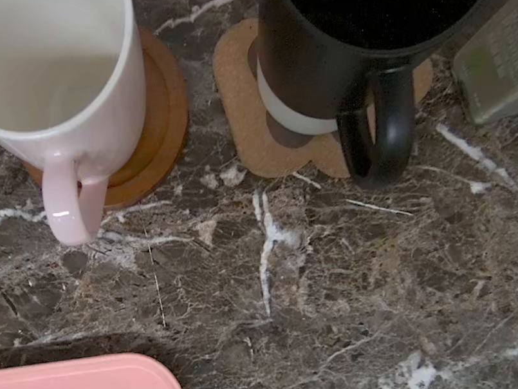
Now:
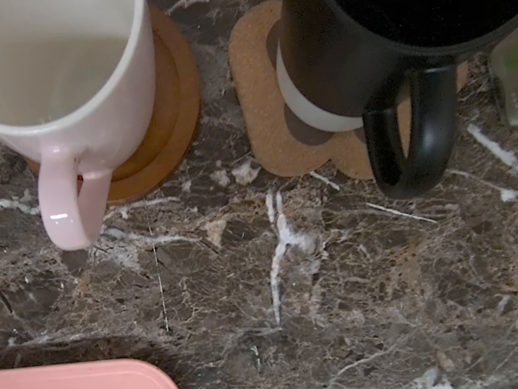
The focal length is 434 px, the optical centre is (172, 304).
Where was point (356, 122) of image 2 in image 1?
[332, 124]
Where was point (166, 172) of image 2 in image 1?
[159, 177]
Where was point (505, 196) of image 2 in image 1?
[474, 188]
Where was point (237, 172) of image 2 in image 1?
[224, 176]
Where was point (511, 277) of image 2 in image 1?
[485, 263]
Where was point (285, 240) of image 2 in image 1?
[272, 237]
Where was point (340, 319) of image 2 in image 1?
[327, 308]
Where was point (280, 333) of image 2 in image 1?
[270, 324]
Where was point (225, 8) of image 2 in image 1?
[209, 27]
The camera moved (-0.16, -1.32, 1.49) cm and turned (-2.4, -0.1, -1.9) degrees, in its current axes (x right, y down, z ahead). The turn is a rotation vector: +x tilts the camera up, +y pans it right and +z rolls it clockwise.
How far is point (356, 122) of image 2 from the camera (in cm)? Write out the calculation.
Match in image 1: (332, 124)
Lens distortion: small, but non-square pixels can throw off triangulation
Depth by eye ≈ 22.0 cm
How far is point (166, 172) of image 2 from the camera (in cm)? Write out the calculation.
Match in image 1: (159, 177)
Lens distortion: small, but non-square pixels can throw off triangulation
Depth by eye ≈ 24.1 cm
